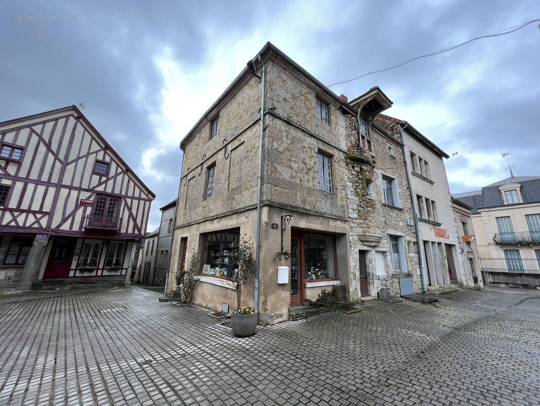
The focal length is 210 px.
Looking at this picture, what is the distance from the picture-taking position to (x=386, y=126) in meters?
12.5

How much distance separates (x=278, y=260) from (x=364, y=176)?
18.2 feet

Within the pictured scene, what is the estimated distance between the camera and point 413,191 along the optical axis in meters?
11.2

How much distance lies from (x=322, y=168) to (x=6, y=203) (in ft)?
50.5

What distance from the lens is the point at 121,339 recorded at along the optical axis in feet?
13.8

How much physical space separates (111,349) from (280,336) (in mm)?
3094

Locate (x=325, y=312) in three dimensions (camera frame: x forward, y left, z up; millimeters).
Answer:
(6062, -1615, -3179)

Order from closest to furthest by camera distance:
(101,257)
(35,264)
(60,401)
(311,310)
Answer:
(60,401) → (311,310) → (35,264) → (101,257)

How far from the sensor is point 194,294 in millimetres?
7758

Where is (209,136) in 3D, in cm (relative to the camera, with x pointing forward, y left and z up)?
(981, 285, 312)

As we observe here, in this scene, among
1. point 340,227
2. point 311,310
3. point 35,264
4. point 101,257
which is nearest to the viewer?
point 311,310

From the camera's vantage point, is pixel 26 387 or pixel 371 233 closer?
pixel 26 387

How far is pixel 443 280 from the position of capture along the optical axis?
11383 millimetres

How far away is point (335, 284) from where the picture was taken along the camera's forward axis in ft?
23.2

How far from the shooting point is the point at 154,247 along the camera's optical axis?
68.7 ft

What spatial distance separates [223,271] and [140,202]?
1125cm

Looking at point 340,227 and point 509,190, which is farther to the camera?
point 509,190

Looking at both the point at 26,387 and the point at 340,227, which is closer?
the point at 26,387

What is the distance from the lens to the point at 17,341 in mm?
4020

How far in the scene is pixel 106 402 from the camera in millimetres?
2334

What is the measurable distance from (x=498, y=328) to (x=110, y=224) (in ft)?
57.1

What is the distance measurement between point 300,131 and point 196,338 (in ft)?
20.9

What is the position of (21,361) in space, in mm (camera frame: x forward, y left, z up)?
(3266, 3898, -2475)
